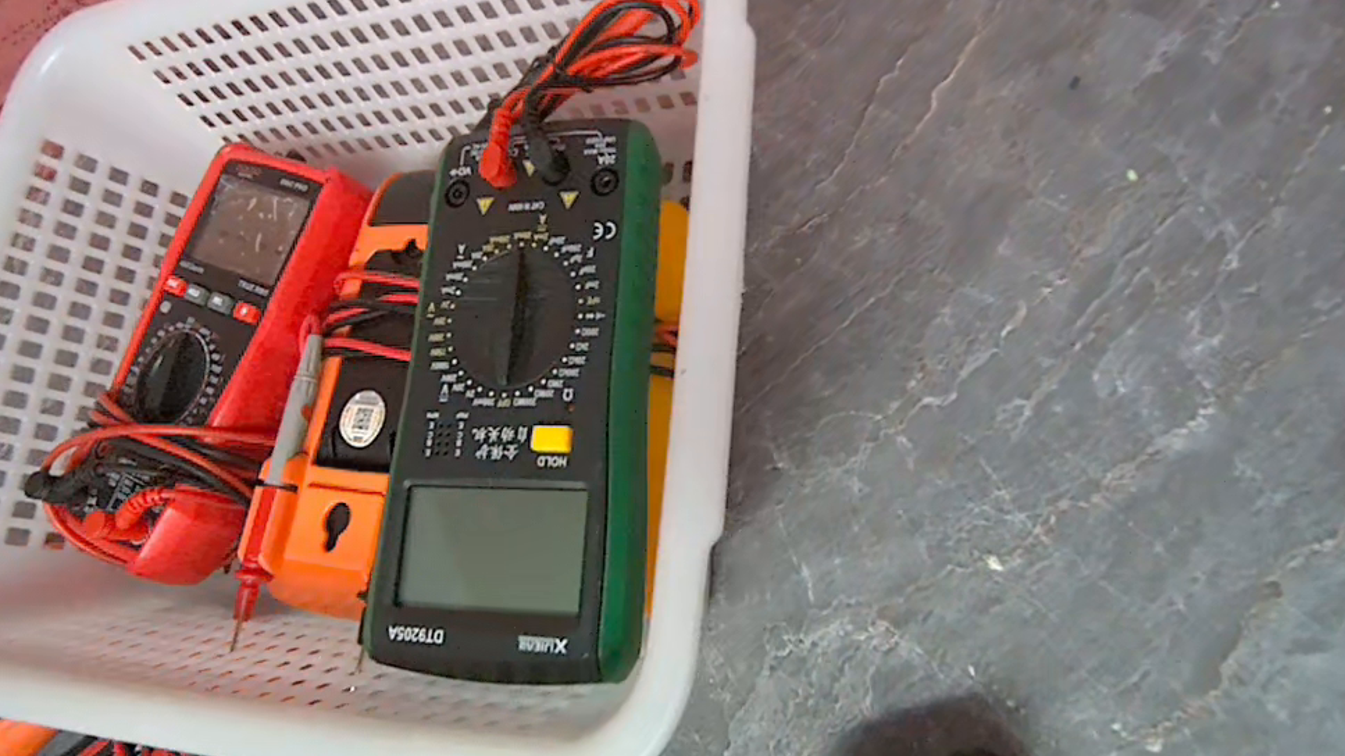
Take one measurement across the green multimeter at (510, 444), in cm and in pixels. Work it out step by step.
Physical size ~ 16.5 cm
Opposite edges: (501, 681), (524, 131)
Size in the image = sqrt((524 - 501)**2 + (681 - 131)**2) = 550 px
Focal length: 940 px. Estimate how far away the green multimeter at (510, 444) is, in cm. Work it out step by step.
Distance from the camera = focal length * physical size / size in the image = 940 * 16.5 / 550 = 28.2 cm
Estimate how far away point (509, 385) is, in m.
0.298
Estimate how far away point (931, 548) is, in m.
0.317
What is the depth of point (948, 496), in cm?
32.0
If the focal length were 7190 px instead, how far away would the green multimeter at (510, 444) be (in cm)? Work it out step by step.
Distance from the camera = focal length * physical size / size in the image = 7190 * 16.5 / 550 = 215.7 cm
